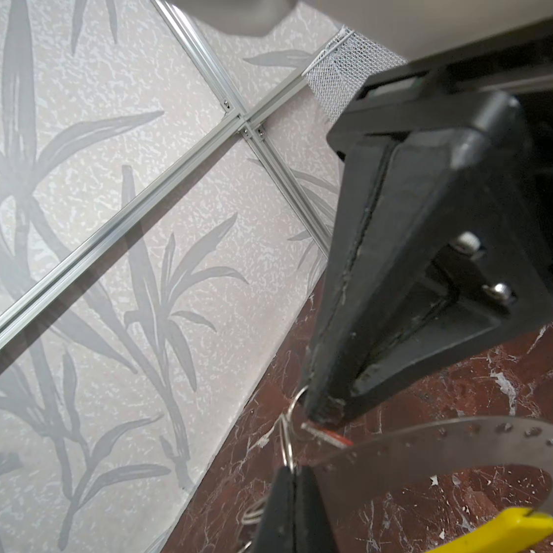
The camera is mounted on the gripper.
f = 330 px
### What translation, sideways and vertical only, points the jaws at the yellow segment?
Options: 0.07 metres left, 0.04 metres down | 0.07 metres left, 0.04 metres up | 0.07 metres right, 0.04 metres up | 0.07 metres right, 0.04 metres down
0.07 metres right, 0.04 metres down

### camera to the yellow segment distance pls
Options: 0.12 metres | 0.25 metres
0.12 metres

